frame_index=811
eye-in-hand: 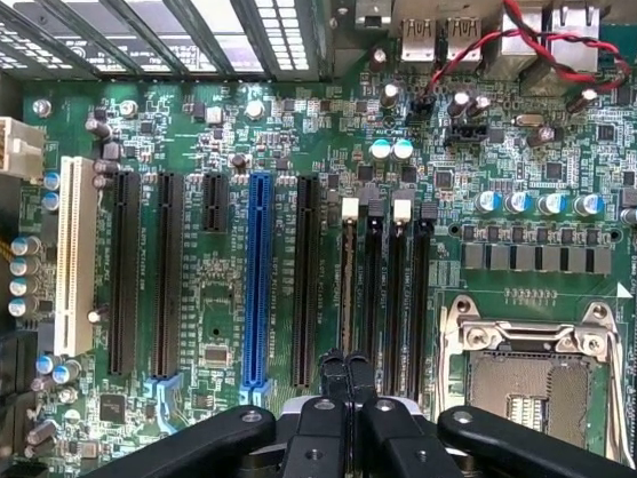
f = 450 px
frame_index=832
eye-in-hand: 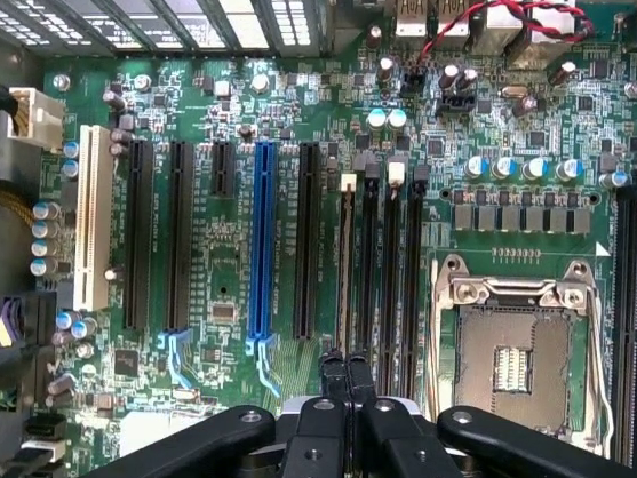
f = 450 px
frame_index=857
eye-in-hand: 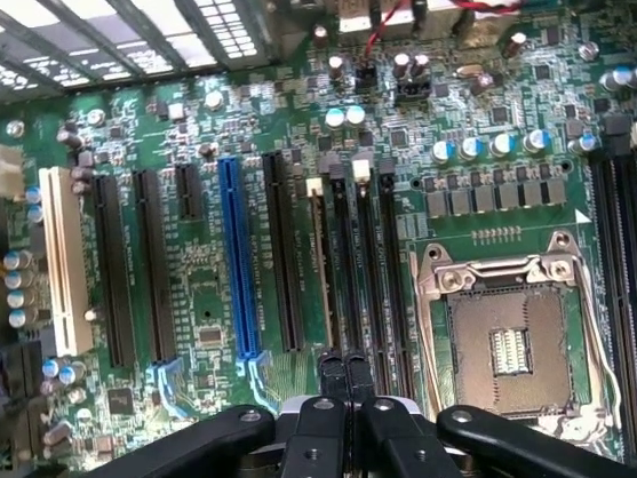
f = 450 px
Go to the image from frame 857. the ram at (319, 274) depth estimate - 20.6 cm
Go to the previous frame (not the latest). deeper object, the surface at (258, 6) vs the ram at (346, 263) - the ram at (346, 263)
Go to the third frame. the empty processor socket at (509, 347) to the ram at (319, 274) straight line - 9.0 cm
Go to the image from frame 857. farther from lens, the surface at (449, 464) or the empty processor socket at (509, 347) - the empty processor socket at (509, 347)
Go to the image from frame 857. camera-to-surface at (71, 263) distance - 20.2 cm
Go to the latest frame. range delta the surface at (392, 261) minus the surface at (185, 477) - 11.3 cm
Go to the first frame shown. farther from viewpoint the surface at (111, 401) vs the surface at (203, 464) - the surface at (111, 401)
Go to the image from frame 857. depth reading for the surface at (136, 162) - 21.3 cm
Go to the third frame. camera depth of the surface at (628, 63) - 20.2 cm
